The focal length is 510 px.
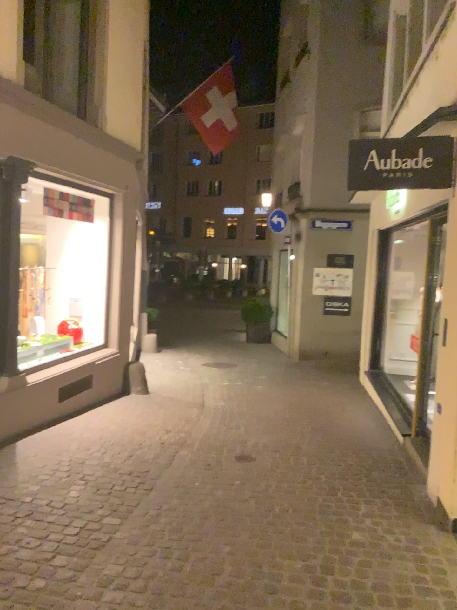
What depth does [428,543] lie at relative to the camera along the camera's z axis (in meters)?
3.12

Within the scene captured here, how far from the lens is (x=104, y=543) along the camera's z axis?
3002 millimetres

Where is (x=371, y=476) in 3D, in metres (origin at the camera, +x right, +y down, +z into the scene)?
(1.18, 1.46, 4.19)

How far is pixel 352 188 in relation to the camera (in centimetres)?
379

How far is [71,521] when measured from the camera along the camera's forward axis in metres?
3.23

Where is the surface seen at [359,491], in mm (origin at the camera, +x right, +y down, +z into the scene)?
(1009, 1472, 3900)

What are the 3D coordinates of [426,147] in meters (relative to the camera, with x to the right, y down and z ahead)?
(1.42, -1.08, 3.66)

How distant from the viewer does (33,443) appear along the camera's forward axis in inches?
184

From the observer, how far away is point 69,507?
3.42m

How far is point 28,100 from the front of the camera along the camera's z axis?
4.49 m

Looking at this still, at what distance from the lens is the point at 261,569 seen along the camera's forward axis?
278cm

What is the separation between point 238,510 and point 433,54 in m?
4.02

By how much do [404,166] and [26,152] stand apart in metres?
3.20

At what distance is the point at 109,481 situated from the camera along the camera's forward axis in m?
3.92

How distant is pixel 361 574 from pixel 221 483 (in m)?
1.46
